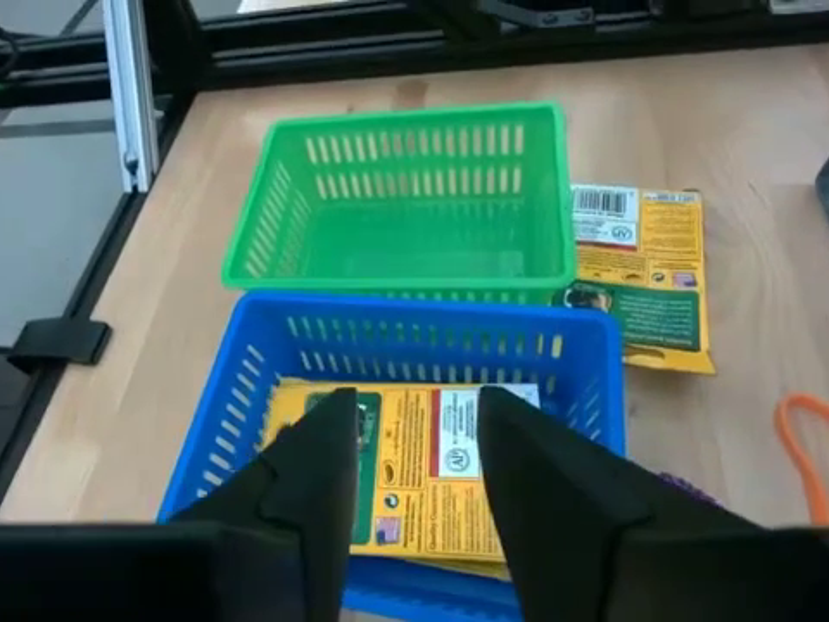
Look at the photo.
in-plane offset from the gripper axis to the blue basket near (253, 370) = Left: 5.7cm, down: 5.0cm
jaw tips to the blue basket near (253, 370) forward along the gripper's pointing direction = 11.8cm
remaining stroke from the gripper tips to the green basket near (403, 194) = 23.7cm
